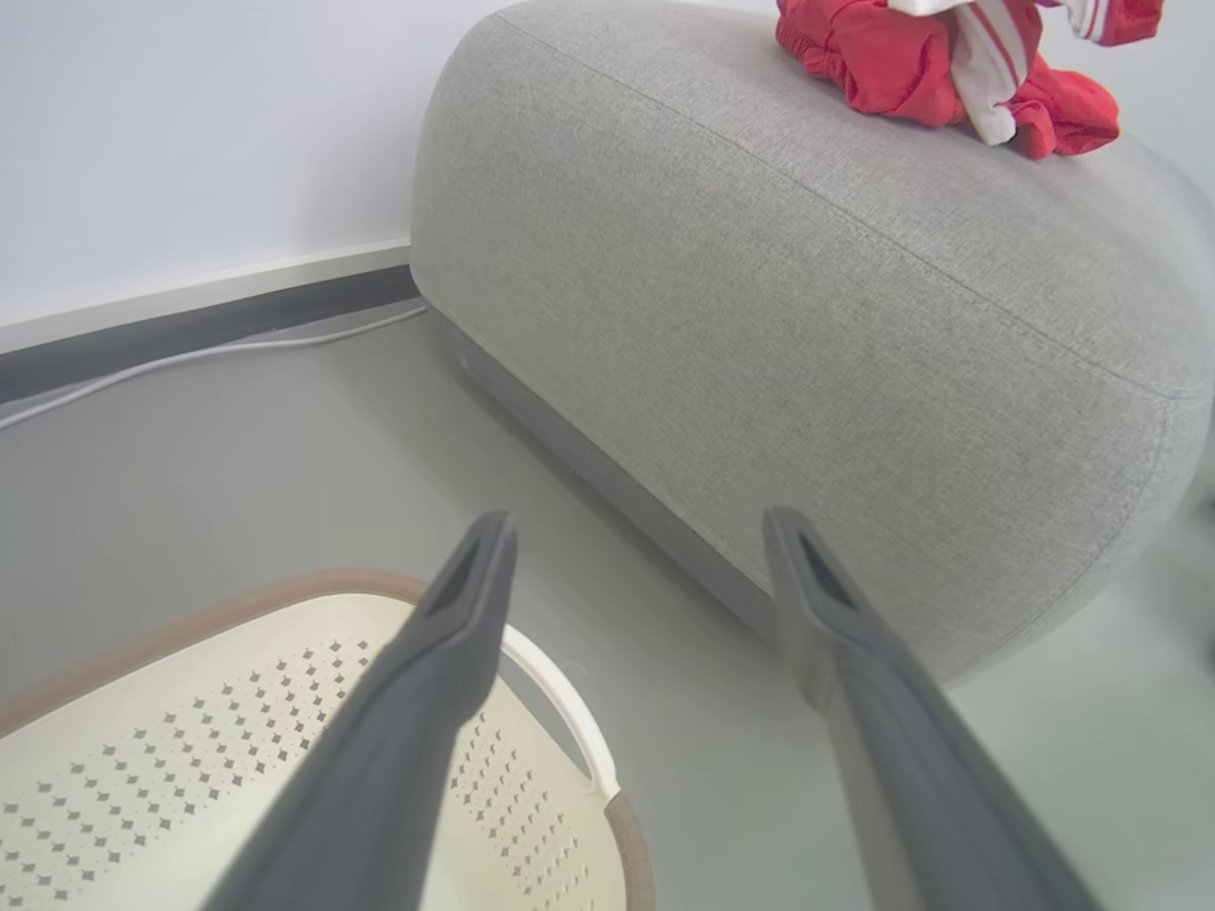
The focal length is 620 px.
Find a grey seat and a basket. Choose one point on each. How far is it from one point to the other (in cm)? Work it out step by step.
Grey seat: at (799, 305), depth: about 32.1 cm
Basket: at (85, 805), depth: about 25.6 cm
Offset in the image plane: about 40.3 cm
Depth offset = 32.1 - 25.6 = 6.5 cm
Total distance = sqrt(offset in the image plane^2 + depth offset^2) = sqrt(40.3^2 + 6.5^2) = 40.8 cm
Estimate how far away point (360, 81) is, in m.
0.516
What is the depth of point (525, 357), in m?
0.462
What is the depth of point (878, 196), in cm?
31.3
